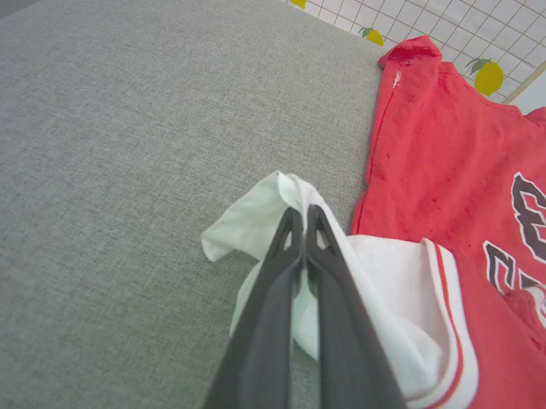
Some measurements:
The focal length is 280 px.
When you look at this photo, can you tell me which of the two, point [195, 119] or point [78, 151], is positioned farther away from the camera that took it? point [195, 119]
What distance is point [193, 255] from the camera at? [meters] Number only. 0.143
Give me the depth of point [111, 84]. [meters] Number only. 0.190
